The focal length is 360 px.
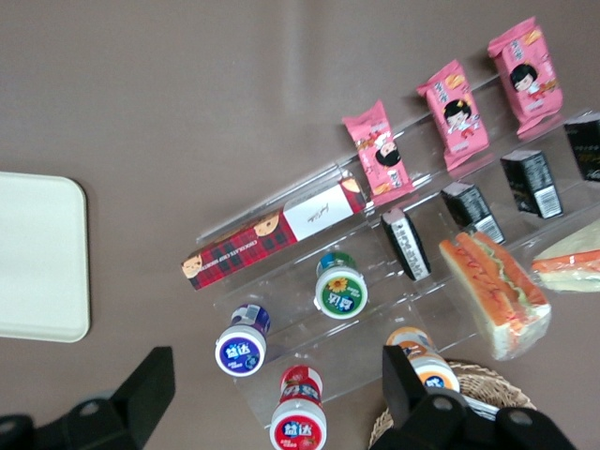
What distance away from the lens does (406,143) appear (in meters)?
0.515

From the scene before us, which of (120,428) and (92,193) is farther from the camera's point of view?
(92,193)

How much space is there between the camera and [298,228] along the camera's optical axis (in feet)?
1.409

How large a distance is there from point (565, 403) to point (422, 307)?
0.293m

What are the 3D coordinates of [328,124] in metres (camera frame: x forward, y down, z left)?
(0.515, -0.145, -0.035)

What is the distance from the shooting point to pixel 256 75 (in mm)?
507

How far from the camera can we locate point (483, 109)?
0.501 metres

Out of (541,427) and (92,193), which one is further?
(92,193)

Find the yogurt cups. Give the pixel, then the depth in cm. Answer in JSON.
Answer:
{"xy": [339, 292], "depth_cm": 38.2}

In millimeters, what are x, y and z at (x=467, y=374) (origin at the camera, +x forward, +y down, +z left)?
(541, 225, -246)

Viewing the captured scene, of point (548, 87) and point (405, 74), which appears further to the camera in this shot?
point (405, 74)

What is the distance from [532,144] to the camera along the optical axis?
0.495m

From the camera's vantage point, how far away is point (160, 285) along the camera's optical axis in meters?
0.569

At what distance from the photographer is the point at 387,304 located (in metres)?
0.524

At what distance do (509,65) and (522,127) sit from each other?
7.9 cm

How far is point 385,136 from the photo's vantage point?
17.78 inches

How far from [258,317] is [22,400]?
1.619 ft

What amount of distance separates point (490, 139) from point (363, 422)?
49.1 centimetres
